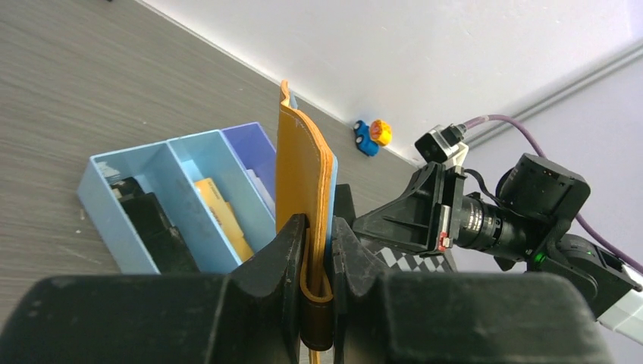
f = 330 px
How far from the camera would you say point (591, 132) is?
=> Roughly 30.7 inches
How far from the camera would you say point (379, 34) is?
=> Roughly 25.6 inches
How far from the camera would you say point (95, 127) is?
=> Roughly 14.2 inches
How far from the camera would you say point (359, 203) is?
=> Roughly 27.0 inches
